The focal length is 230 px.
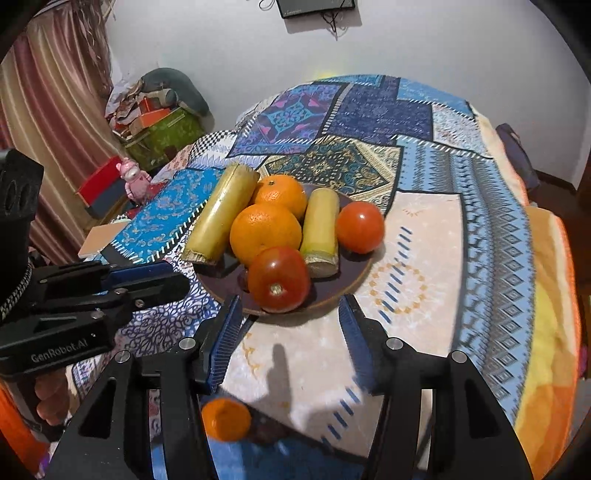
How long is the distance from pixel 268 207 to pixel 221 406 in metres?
0.163

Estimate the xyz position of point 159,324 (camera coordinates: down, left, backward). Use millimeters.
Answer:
(80, 131, -194)

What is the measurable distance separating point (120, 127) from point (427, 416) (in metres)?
1.979

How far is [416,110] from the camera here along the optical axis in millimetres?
357

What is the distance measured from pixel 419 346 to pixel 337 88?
55.0 cm

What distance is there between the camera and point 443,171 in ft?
0.911

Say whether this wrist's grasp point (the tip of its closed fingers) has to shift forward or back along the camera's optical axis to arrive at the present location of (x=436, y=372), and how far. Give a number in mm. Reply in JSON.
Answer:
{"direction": "back", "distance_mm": 72}

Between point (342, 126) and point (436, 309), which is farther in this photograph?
point (342, 126)

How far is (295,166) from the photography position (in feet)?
1.163

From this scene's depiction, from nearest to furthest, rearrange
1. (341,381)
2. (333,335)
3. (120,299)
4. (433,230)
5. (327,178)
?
(120,299)
(341,381)
(333,335)
(433,230)
(327,178)

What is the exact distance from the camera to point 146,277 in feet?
0.475

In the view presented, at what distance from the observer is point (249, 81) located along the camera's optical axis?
3.847ft

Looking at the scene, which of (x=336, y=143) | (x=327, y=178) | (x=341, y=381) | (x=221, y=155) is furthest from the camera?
(x=221, y=155)

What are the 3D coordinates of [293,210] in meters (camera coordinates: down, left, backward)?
(-0.036, -0.004, -0.233)

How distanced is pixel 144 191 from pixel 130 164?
0.460 ft

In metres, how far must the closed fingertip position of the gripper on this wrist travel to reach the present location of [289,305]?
0.033

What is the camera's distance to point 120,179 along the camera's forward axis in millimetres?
830

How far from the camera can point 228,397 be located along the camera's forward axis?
14.4cm

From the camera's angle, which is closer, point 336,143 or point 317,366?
point 317,366

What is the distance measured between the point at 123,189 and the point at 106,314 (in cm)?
107.8

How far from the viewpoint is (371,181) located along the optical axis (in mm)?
304

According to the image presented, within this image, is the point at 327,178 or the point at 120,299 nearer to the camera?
the point at 120,299

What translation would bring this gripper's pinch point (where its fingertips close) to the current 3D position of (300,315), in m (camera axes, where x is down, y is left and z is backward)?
(0.024, -0.009, -0.060)

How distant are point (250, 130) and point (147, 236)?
1.107ft

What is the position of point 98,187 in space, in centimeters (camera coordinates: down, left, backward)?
(-25.9, 86.1, -74.2)

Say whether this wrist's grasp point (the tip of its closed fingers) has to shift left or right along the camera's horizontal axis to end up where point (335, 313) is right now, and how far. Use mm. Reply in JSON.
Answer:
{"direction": "right", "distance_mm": 38}

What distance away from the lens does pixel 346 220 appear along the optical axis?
19.9 cm
